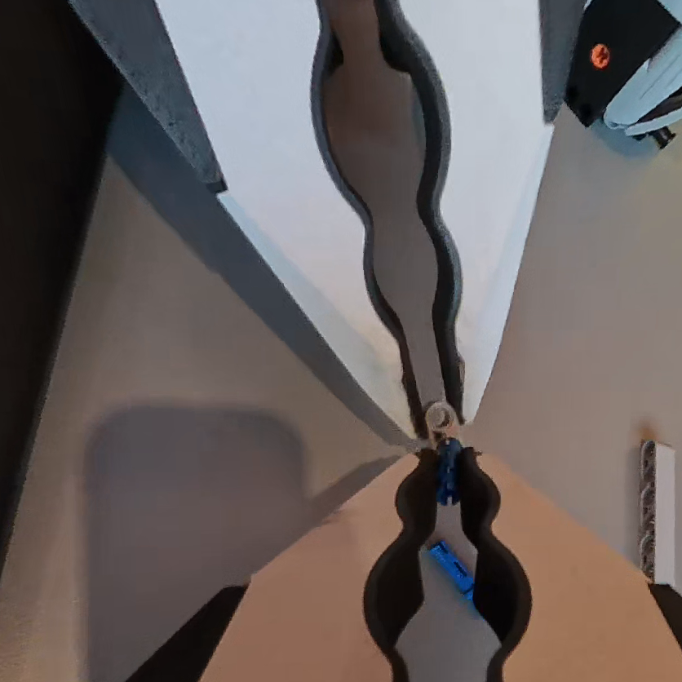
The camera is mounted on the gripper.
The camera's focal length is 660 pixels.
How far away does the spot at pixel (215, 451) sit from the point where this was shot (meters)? 0.163
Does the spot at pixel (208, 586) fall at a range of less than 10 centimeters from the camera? no
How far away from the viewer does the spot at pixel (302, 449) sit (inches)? 6.7
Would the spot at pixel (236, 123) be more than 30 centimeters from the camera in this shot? no
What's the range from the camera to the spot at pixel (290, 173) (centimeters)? 13.3
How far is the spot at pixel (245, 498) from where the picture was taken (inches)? 6.3
